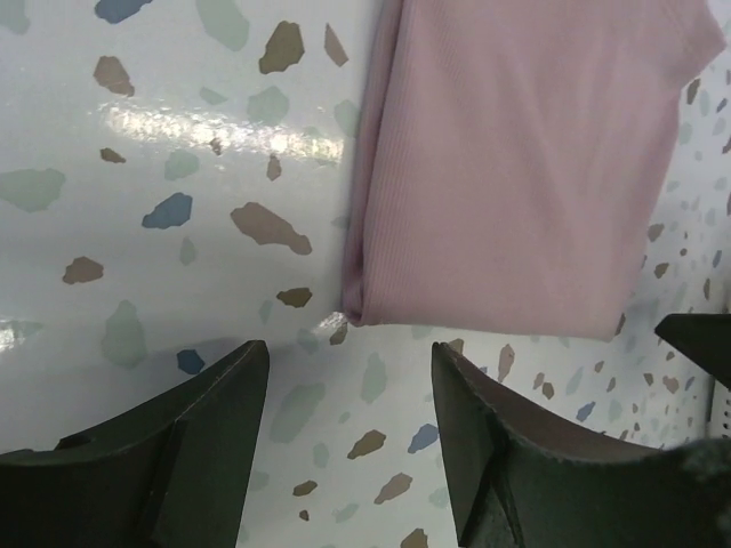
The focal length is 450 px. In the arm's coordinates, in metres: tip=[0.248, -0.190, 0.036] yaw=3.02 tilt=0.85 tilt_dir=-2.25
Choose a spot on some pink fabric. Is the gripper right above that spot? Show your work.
Pink fabric: at (516, 139)
Where the gripper would land: (315, 332)
Error right in the picture ~ 0.101 m
Error up in the picture ~ 0.079 m
Picture right, in the arm's axes = (cos(yaw), sin(yaw)) = (cos(3.02), sin(3.02)) = (-0.993, 0.121)
Picture up, in the arm's axes = (-sin(yaw), cos(yaw)) = (-0.121, -0.993)
Move = error right * picture right + error up * picture up = 0.101 * (-0.993, 0.121) + 0.079 * (-0.121, -0.993) = (-0.110, -0.066) m
Target = tip + move = (0.248, -0.190) + (-0.110, -0.066) = (0.138, -0.256) m
Length of the move = sqrt((-0.110)**2 + (-0.066)**2) = 0.128 m
Lined up (within 0.02 m)? 0.128 >= 0.02, so no
